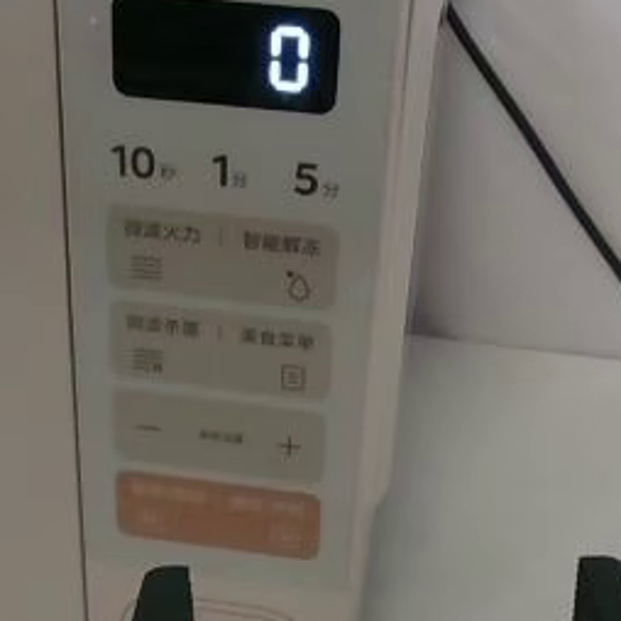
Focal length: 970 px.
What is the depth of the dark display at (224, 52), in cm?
22.7
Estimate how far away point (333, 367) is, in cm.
25.4
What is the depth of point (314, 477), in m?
0.27
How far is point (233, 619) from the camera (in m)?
0.29
